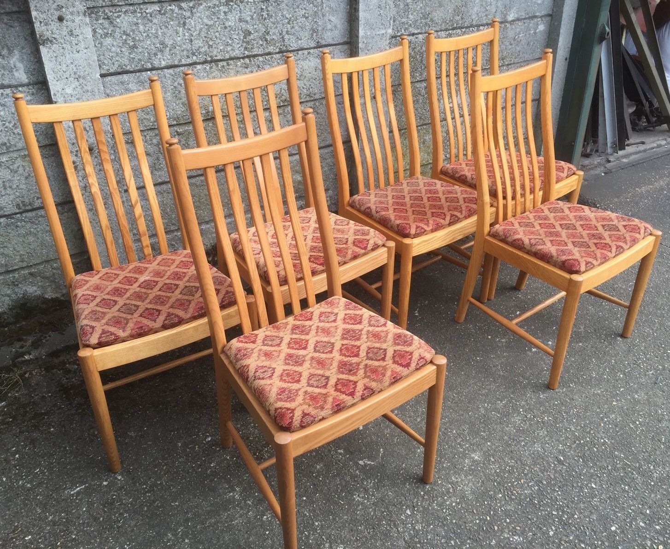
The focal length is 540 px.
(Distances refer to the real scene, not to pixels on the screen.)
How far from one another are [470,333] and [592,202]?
1.74m

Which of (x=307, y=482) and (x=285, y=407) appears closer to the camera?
(x=285, y=407)

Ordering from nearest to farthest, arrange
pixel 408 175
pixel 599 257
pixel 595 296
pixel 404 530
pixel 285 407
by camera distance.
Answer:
pixel 285 407, pixel 404 530, pixel 599 257, pixel 595 296, pixel 408 175

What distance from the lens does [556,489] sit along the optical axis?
1735mm

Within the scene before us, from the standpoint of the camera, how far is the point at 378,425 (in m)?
1.99

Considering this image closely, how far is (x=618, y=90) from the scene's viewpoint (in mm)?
4012

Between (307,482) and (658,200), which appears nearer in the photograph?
(307,482)

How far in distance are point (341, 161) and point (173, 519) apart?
1.48 m

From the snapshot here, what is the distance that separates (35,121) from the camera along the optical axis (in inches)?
67.8

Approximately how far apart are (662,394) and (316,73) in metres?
2.04

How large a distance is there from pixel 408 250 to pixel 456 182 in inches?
25.7

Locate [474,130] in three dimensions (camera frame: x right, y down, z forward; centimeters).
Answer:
(52, -54, 204)

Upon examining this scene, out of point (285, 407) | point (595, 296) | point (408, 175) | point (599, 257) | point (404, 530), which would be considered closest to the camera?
point (285, 407)

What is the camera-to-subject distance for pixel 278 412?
4.39ft

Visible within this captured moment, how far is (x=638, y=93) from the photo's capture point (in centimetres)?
448

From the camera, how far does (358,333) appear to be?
156cm

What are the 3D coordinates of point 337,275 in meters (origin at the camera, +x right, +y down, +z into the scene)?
(0.01, 0.00, 1.74)

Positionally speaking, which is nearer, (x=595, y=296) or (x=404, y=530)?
(x=404, y=530)

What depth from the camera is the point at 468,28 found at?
301 centimetres

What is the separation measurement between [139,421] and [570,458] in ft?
5.07

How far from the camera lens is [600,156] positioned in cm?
424

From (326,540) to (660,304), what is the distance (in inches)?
77.2

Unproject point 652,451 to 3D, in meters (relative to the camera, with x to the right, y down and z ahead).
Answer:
(1.09, 0.61, 1.86)
